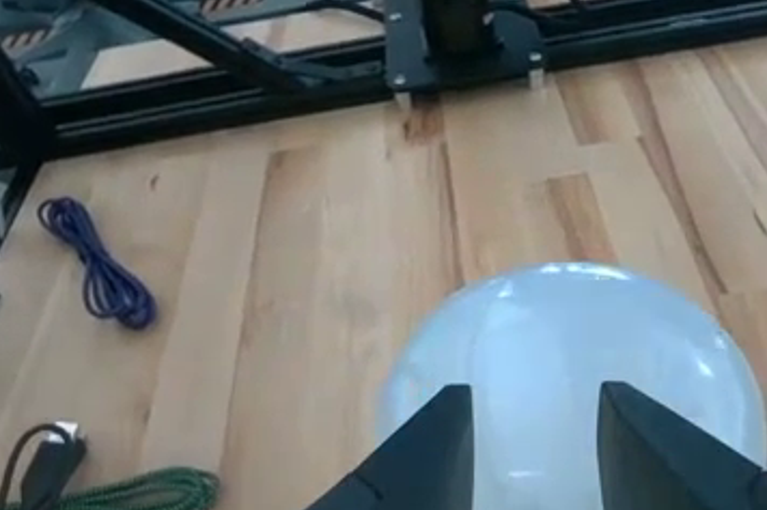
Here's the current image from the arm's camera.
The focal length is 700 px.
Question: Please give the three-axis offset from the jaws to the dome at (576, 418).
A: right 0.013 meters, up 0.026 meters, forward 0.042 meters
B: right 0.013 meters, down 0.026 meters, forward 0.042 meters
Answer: B

